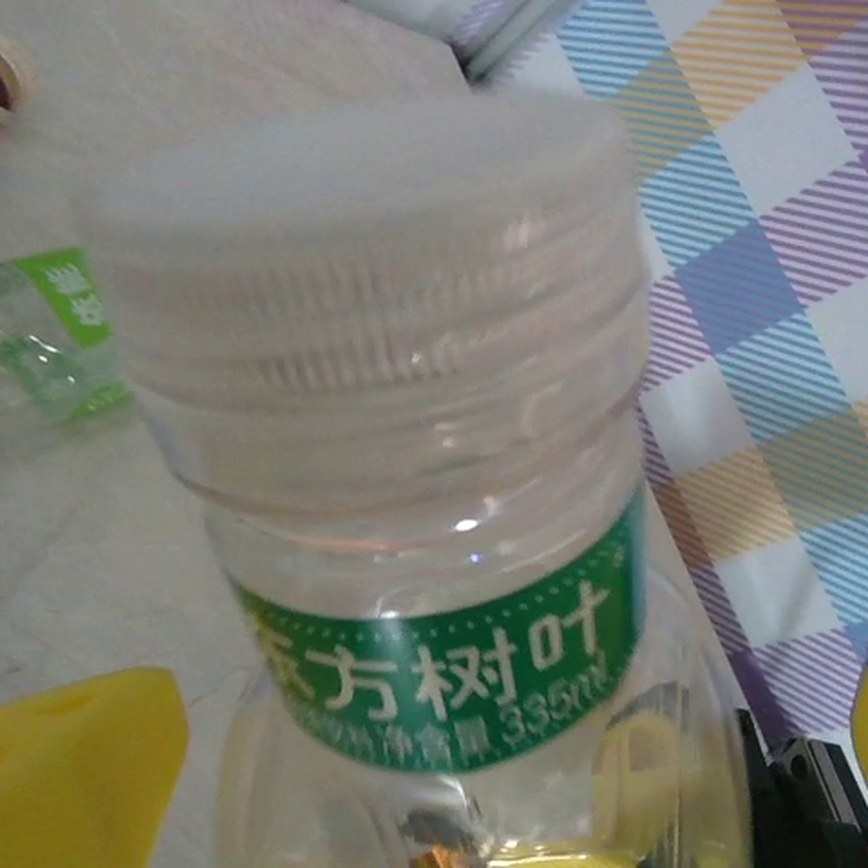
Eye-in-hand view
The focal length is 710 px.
Determine whether the gripper lies to the right or left of the bottle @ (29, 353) in image coordinates.
Answer: Right
In this image, which way should the gripper move vertically to get farther from the green label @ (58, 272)? Answer up or down.
Answer: Down
gripper close to the green label: should it move right or left to back off?
Answer: Right
With a forward move of 82 mm, do the fingertips end up beyond where they'd be level with the green label?
Answer: No
